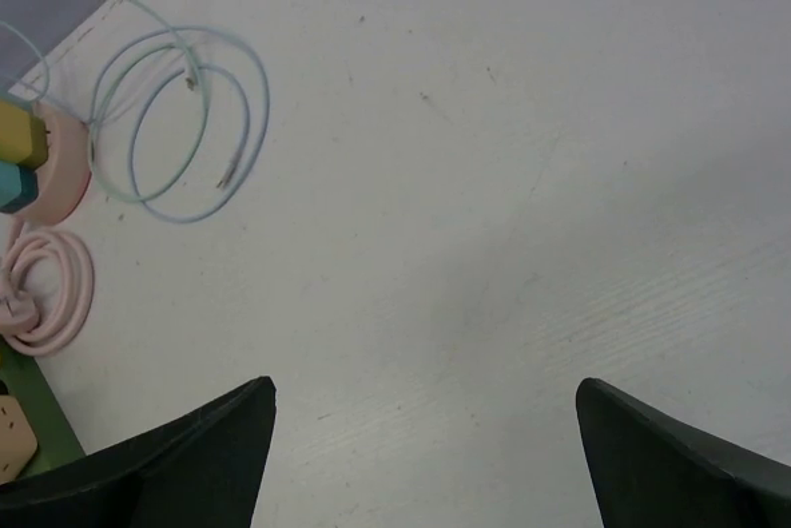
To look directly at the yellow cube adapter at (20, 143), should a person sharing the camera's viewpoint turn right or left?
left
If the camera had to dodge the yellow cube adapter at (20, 143), which way should it dodge, right or left?
right
